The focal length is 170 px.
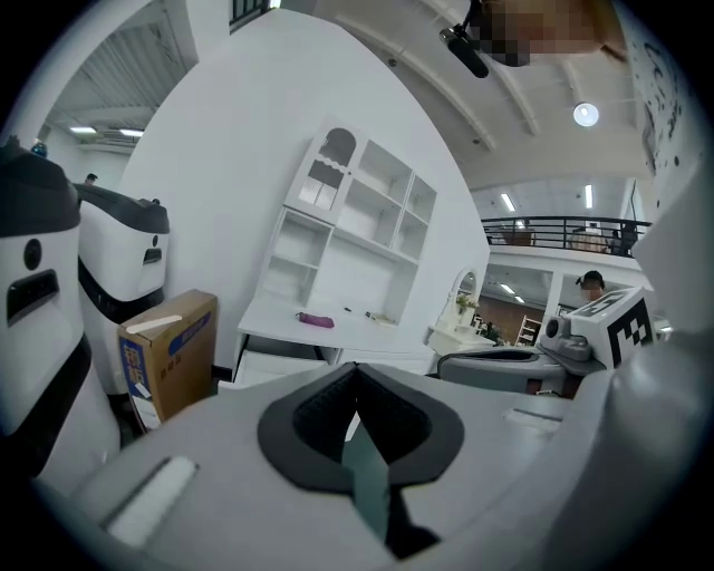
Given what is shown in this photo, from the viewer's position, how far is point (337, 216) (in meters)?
0.88

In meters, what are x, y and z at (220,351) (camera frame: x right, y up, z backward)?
(-0.932, -0.475, -0.927)

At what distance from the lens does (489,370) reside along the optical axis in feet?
0.31

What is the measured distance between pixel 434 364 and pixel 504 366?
236.6cm

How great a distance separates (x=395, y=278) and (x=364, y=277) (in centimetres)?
28.2

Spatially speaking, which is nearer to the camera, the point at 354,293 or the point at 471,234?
the point at 354,293

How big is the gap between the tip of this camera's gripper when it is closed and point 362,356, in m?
0.63

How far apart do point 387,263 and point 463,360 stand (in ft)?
4.22

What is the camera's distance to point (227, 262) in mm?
882

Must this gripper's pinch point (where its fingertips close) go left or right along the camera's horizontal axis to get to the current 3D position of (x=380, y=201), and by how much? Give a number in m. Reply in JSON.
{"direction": "right", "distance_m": 0.162}

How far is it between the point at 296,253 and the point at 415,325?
1.31 meters

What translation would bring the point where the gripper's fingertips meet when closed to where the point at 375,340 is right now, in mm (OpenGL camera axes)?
(89, -238, -709)

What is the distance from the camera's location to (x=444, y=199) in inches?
60.47

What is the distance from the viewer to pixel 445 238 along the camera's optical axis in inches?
63.93

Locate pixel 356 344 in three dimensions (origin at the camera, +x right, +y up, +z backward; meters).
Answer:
(0.001, -0.265, -0.703)

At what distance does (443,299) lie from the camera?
5.841 feet

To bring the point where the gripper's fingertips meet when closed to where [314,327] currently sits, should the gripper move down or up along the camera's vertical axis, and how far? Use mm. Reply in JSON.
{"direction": "down", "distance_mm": 144}

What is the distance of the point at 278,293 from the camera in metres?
1.01

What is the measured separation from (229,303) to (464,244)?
2.37 metres

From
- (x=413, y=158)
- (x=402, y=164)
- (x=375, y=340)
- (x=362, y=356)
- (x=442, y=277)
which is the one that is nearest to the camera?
(x=362, y=356)

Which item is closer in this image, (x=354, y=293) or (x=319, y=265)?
(x=319, y=265)

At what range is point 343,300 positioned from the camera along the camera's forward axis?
1.26m

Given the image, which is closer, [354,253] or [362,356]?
[362,356]

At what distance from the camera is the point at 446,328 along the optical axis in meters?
1.70

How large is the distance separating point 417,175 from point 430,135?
2.884 feet

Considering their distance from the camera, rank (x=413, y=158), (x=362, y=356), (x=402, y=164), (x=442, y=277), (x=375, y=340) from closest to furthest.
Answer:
1. (x=362, y=356)
2. (x=375, y=340)
3. (x=402, y=164)
4. (x=413, y=158)
5. (x=442, y=277)

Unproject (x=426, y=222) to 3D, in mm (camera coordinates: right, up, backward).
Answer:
(544, 467, -1205)
